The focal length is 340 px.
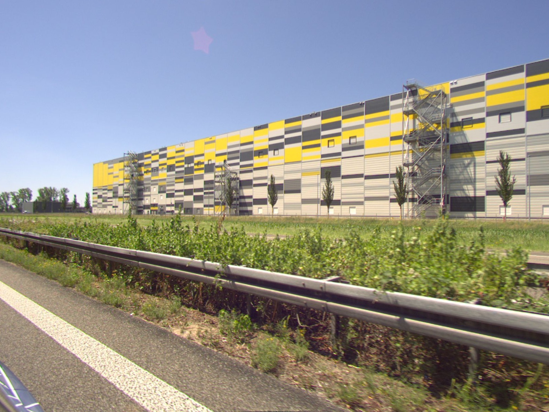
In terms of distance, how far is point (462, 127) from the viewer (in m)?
69.1

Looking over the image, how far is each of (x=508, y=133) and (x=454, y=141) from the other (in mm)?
9280

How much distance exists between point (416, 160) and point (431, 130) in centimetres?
763

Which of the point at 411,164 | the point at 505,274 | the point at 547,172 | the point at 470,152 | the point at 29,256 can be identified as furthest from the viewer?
the point at 411,164

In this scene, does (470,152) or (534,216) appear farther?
(470,152)

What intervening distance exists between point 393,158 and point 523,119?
24820mm

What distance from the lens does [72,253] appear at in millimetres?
10666

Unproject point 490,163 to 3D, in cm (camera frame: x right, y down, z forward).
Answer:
(4154, -786, 6562)

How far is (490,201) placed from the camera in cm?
6548

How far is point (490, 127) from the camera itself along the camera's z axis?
65.8m

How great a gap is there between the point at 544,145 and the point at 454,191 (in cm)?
1624

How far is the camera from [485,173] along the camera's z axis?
6618cm

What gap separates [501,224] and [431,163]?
2704 cm

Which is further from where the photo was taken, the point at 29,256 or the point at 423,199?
the point at 423,199

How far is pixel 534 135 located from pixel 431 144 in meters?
17.6

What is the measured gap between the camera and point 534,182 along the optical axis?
6110cm

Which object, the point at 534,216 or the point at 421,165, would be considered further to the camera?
the point at 421,165

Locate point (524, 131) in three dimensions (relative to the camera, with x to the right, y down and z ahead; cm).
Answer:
(4562, -1326, 6227)

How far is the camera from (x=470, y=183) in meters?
67.7

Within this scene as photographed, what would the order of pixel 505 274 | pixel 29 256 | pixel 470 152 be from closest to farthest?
pixel 505 274, pixel 29 256, pixel 470 152

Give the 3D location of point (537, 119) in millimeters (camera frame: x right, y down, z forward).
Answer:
(47153, -15132, 61151)

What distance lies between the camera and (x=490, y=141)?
65.7 m

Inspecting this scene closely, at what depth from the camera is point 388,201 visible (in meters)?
78.9
